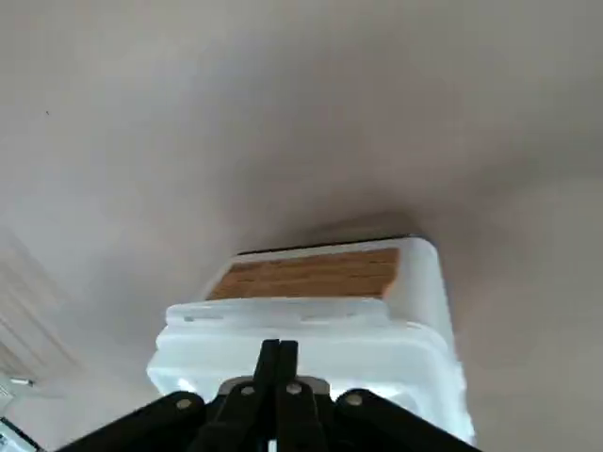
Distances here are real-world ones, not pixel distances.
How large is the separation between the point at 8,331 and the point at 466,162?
2.637 ft

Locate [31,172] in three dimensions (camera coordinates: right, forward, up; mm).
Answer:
(-296, 395, 60)

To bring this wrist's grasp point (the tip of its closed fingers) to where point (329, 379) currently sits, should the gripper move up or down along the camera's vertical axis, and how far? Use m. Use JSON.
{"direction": "down", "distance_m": 0.033}

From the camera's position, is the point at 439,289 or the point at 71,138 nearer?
the point at 439,289

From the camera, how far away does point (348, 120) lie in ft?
0.846

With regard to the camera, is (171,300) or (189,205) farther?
(171,300)

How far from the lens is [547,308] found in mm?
291

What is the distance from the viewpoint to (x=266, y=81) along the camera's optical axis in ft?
0.855

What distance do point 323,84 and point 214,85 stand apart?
0.279 feet

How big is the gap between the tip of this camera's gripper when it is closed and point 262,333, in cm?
8.0

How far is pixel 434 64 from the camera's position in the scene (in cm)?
22.2

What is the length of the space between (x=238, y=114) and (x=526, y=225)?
228mm

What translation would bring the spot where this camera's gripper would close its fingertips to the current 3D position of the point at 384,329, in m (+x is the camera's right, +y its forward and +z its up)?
(0.055, 0.052, -0.003)

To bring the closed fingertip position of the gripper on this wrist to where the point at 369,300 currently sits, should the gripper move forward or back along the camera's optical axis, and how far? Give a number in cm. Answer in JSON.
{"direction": "forward", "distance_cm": 5.9}

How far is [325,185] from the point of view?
0.293m

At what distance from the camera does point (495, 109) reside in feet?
0.739

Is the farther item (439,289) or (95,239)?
(95,239)

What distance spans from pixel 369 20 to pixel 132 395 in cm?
70.0

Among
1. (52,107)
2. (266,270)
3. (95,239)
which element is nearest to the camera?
(266,270)

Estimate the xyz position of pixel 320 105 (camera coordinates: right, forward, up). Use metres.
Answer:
(0.013, 0.258, 0.086)

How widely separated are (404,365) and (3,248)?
22.17 inches

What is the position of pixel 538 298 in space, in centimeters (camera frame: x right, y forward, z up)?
(18.9, 29.0, -5.7)

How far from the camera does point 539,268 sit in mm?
275

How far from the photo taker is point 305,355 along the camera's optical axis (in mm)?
218

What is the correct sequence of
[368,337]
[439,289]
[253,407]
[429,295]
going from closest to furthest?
[253,407], [368,337], [429,295], [439,289]

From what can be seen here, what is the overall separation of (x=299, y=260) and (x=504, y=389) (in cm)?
24.4

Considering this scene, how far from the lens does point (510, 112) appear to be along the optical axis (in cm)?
22.4
